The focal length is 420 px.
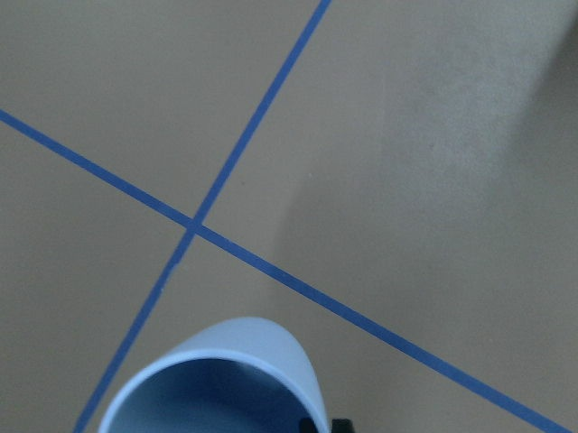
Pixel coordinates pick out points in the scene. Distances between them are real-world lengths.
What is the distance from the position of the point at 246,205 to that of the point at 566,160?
0.916 ft

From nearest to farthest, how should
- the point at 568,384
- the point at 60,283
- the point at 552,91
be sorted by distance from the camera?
the point at 568,384
the point at 552,91
the point at 60,283

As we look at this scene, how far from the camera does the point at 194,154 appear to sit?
40.2 cm

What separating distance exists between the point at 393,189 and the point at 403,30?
0.513 ft

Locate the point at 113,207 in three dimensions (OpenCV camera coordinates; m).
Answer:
(-0.170, -0.008, 0.404)

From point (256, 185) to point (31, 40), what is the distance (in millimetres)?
308

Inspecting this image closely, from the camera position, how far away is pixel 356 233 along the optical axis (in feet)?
1.20

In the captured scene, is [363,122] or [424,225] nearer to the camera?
[424,225]

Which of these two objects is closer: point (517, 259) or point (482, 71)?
point (517, 259)

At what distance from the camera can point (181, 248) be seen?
0.39 m

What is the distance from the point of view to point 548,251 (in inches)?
13.40

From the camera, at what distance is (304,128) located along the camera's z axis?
15.36 inches

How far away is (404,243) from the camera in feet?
1.17

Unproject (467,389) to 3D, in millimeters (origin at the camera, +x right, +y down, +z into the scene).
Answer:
(141, 138, 330)

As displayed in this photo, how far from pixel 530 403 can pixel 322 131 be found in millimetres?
281

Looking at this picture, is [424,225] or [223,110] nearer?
[424,225]

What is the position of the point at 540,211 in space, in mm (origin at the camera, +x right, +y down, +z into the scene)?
(210, -3, 347)

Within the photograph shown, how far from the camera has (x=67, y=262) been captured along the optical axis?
400mm

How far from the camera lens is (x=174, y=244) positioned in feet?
1.27

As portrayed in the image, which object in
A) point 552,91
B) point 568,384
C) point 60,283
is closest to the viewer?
point 568,384

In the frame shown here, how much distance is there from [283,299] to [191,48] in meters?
0.27

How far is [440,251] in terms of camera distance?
1.156 feet

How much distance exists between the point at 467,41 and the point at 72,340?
0.46 meters
